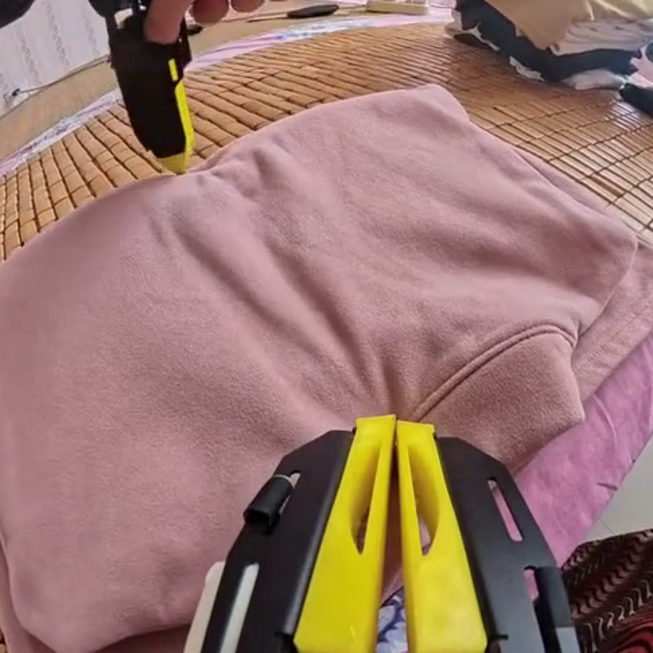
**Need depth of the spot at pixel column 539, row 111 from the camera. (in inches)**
approximately 19.4 inches

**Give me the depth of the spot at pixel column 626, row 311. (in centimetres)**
approximately 22.9 centimetres

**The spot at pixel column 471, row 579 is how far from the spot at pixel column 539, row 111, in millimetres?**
approximately 651 millimetres

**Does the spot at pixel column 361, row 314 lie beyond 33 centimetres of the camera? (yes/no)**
no

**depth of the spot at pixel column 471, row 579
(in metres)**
approximately 0.060 metres

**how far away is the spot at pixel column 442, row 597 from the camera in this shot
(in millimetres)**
approximately 57 millimetres

